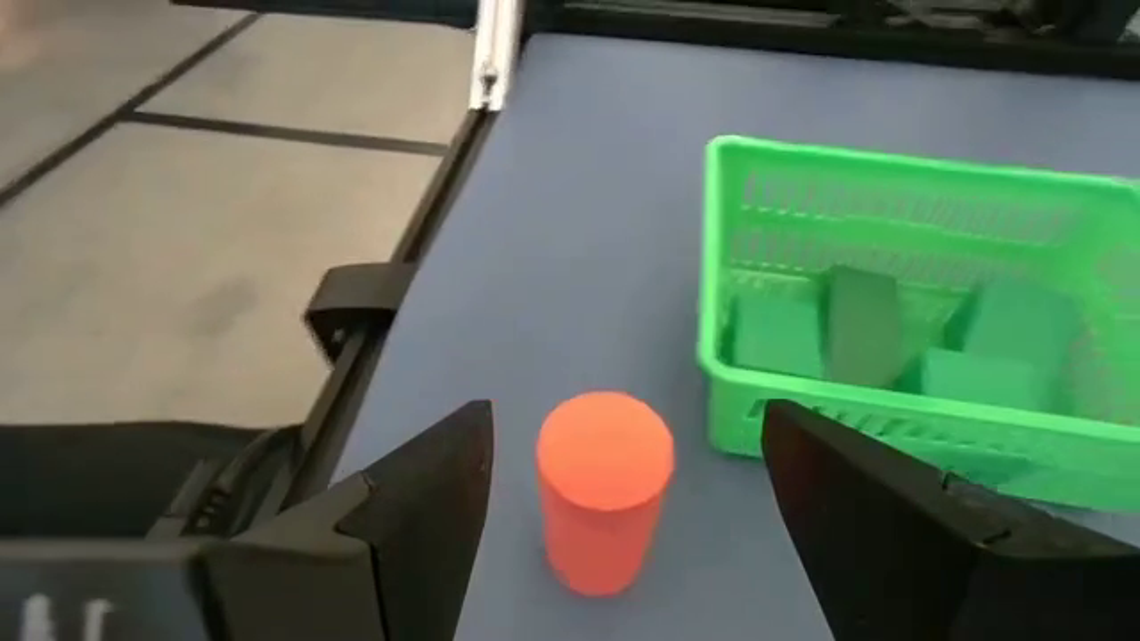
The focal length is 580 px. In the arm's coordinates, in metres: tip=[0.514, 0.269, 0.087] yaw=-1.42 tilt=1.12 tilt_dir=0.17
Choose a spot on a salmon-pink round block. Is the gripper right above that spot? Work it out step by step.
Salmon-pink round block: pixel (602, 485)
Spot straight below the gripper: (624, 468)
Error right in the image ≈ -0.005 m
Error up in the image ≈ -0.003 m
Image right, in the arm's axes = (cos(yaw), sin(yaw)) = (cos(-1.42), sin(-1.42)) = (0.150, -0.989)
Image up, in the arm's axes = (-sin(yaw), cos(yaw)) = (0.989, 0.150)
Move = error right * image right + error up * image up = -0.005 * (0.150, -0.989) + (-0.003) * (0.989, 0.150) = (-0.004, 0.004) m
Target = tip + move = (0.514, 0.269) + (-0.004, 0.004) = (0.510, 0.273) m
Length of the move = sqrt((-0.004)^2 + 0.004^2) = 0.006 m
Lined up (within 0.02 m)? 0.006 < 0.02, so yes
